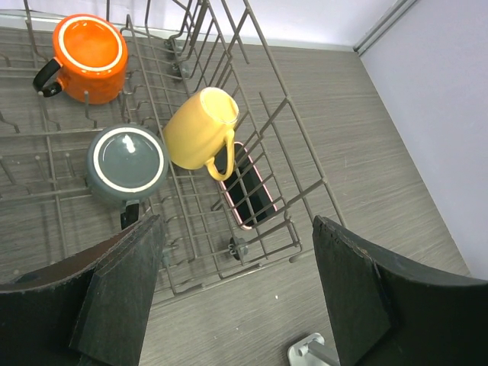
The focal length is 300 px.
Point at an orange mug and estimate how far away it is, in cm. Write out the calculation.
Pixel: (91, 46)
Opposite edges: (76, 99), (91, 15)
Span in the image = sqrt((91 - 76)^2 + (99 - 15)^2) = 85 px
Physical span: about 11.1 cm
Distance from the camera = focal length * physical span / span in the image = 300 * 11.1 / 85 = 39.2 cm
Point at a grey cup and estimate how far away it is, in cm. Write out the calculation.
Pixel: (125, 163)
Opposite edges: (102, 198), (148, 130)
Span in the image = sqrt((148 - 102)^2 + (198 - 130)^2) = 82 px
Physical span: about 8.9 cm
Distance from the camera = focal length * physical span / span in the image = 300 * 8.9 / 82 = 32.6 cm
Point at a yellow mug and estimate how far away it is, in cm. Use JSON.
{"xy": [199, 126], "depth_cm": 36.8}
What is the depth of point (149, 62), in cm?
51.9
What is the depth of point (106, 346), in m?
0.09
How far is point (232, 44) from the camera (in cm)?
36.2
